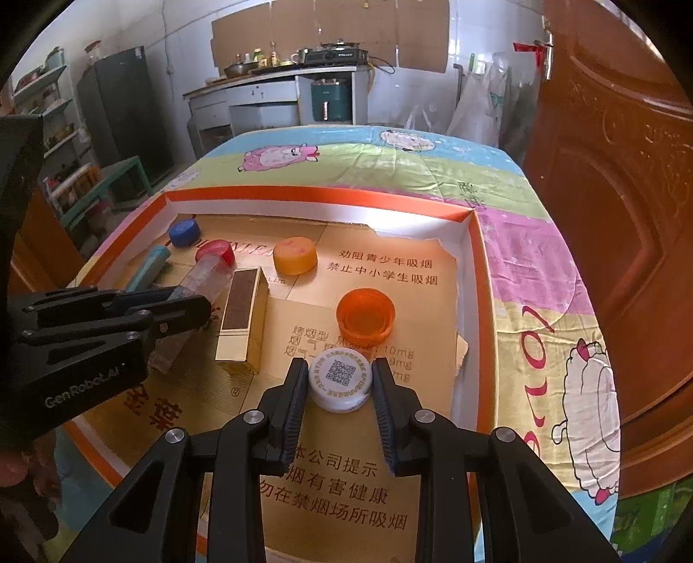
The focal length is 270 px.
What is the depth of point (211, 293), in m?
0.153
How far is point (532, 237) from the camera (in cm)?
20.6
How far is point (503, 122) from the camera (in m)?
0.953
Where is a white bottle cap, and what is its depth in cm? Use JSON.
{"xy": [340, 378], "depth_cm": 11.4}
